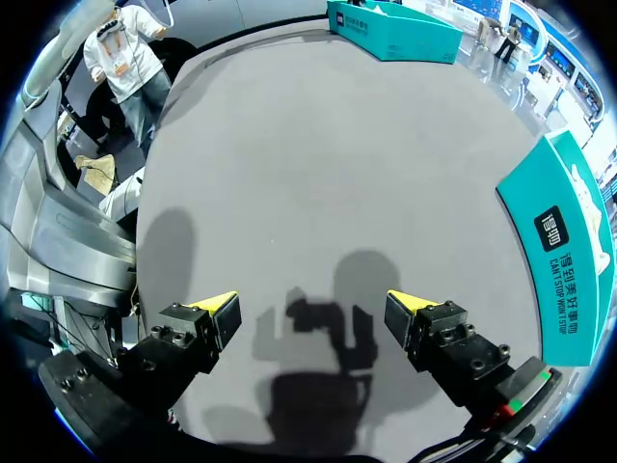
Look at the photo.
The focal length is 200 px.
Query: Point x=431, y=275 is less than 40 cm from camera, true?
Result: Yes
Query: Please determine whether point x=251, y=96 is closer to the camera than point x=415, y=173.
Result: No
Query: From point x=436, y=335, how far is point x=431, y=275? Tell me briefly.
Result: Somewhere around 17.1 cm.
